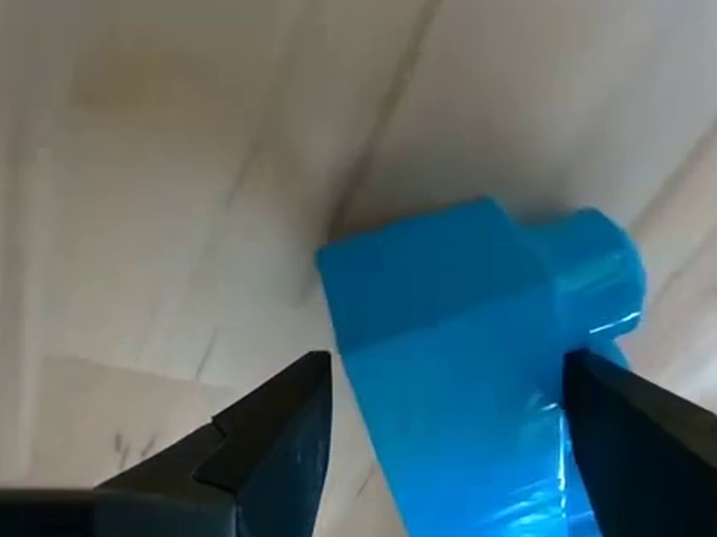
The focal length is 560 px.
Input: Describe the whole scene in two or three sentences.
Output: A glossy bright blue block with a rounded knob on one side sits between two black gripper fingers. Beneath it is a pale wooden surface with visible grain and seams. The image is slightly blurry, and no other objects are in view.
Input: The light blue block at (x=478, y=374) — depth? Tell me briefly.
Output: Somewhere near 9.7 cm.
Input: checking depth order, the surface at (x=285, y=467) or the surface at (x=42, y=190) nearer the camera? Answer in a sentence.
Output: The surface at (x=285, y=467) sits closer.
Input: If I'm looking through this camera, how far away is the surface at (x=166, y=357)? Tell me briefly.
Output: Roughly 12.8 cm from the viewpoint.
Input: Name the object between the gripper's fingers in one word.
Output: Block
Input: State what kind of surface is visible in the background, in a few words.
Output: A light wood-grain surface
